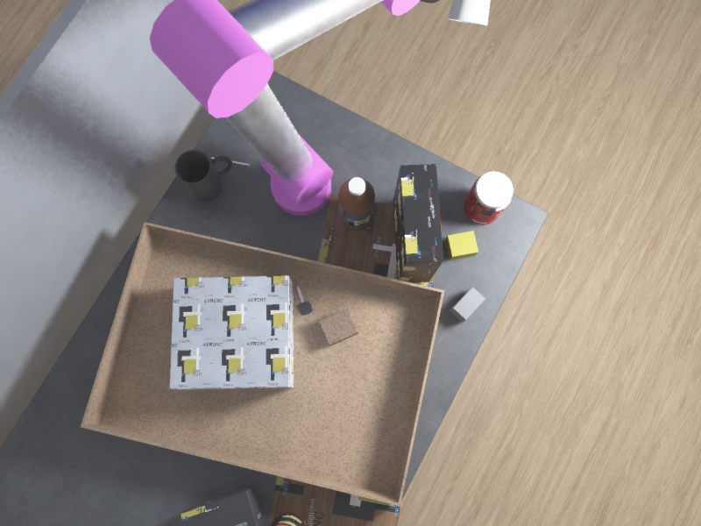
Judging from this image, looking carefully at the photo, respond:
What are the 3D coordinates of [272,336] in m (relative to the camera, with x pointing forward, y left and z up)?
(1.162, 0.146, -0.136)

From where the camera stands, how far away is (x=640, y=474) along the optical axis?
6.249 ft

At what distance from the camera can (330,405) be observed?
122.5 cm

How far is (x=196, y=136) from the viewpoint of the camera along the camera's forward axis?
57.47 inches

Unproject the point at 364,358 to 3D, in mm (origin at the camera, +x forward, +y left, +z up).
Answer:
(1243, -29, -190)

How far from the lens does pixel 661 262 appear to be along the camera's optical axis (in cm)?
204.0

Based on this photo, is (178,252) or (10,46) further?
(10,46)

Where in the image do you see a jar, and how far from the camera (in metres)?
(488, 198), 1.185 metres

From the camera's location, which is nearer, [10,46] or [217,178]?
[217,178]

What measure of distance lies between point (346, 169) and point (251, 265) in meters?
0.284

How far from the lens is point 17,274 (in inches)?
42.64

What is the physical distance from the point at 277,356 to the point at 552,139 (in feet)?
4.609

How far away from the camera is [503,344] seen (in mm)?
1988

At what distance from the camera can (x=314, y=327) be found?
4.123 feet

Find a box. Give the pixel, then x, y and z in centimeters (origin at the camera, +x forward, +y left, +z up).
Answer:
(338, 327), at (122.5, 2.3, -12.6)

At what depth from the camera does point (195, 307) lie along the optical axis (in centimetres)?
117.4

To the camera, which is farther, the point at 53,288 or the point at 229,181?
the point at 229,181

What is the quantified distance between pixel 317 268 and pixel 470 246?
1.020 ft

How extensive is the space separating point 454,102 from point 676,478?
1386mm
